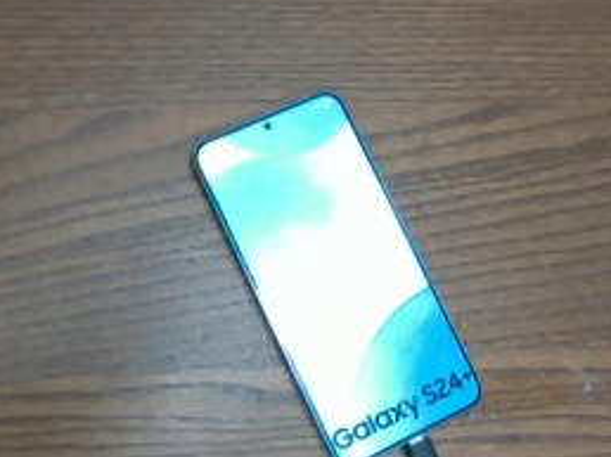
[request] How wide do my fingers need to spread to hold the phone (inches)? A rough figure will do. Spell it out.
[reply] Three inches.
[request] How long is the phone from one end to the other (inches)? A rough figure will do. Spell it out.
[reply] Six inches.
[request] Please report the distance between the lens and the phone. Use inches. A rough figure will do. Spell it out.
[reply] Fourteen inches.
